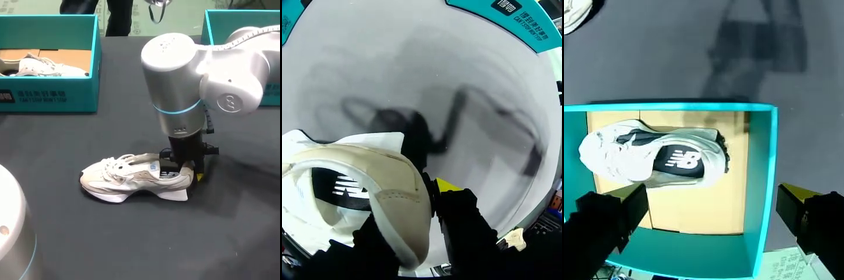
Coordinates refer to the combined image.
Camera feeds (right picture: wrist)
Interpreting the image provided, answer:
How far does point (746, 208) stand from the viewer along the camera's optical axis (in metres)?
0.347

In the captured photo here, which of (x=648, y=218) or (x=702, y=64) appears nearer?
(x=702, y=64)

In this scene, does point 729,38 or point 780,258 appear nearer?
point 729,38

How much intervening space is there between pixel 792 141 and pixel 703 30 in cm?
28.6

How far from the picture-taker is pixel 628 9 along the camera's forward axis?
0.305m

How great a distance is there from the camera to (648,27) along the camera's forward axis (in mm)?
312

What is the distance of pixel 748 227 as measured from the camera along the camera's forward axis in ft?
1.049

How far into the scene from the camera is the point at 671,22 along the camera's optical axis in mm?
307

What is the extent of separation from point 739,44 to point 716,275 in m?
0.438

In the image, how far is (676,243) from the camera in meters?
0.350

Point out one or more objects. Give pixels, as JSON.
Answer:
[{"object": "boxed shoe", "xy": [654, 158]}]

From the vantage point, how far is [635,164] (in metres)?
0.247

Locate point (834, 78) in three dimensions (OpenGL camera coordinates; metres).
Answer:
(0.285, 0.129, -0.303)

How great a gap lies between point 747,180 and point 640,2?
0.449 metres

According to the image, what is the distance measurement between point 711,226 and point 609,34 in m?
0.488

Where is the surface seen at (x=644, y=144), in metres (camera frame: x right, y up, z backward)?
(-0.087, -0.007, -0.259)

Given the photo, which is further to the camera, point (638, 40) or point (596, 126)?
point (596, 126)

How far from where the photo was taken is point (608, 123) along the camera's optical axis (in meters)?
0.350
